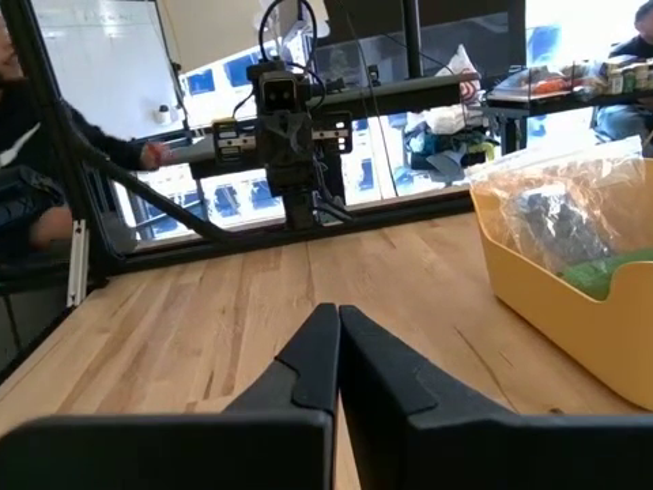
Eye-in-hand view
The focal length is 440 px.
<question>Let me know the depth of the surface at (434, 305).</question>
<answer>0.488 m</answer>
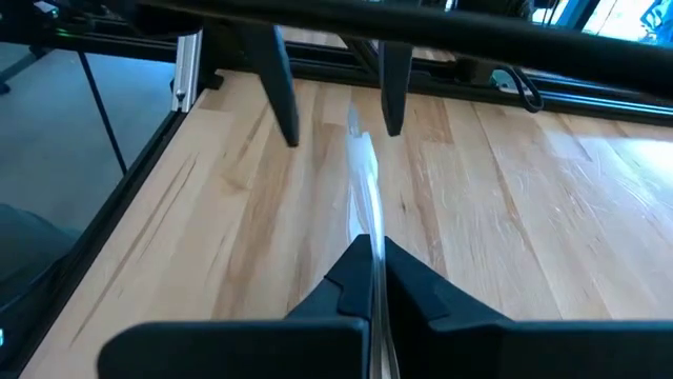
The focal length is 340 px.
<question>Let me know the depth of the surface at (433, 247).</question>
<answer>0.296 m</answer>
